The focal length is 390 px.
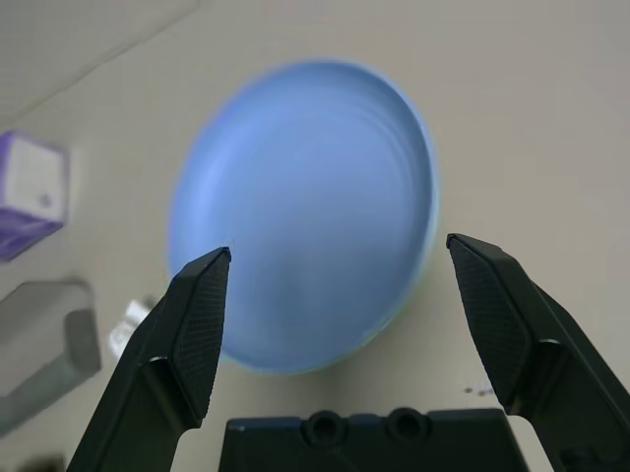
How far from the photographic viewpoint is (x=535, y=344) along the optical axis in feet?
0.251

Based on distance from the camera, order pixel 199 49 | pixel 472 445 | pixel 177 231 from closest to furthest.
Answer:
pixel 472 445
pixel 177 231
pixel 199 49

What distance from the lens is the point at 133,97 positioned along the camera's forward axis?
1.267 ft

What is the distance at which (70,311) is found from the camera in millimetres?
348

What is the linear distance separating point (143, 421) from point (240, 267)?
0.189 metres

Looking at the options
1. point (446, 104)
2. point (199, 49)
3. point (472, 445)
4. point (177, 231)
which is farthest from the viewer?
point (199, 49)

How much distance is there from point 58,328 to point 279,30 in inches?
12.75

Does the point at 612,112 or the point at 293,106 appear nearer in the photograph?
the point at 612,112

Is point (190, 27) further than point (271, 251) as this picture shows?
Yes

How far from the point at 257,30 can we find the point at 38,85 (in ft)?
1.180

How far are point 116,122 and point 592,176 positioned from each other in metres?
0.400

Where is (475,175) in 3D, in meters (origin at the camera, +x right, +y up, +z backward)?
(0.090, 0.032, -0.209)

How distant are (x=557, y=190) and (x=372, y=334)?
115 mm

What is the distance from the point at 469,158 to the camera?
213 millimetres

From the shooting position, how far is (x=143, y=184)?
13.57 inches

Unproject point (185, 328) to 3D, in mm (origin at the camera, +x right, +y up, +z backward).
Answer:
(-27, -21, -85)

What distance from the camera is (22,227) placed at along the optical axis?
0.388 metres

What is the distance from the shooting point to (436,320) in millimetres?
201

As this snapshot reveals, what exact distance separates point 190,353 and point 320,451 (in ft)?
0.130

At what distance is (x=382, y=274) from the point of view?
0.680ft

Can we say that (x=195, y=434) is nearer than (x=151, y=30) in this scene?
Yes

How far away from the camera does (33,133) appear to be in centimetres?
47.5

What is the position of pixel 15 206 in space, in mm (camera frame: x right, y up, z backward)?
(-290, 28, -378)
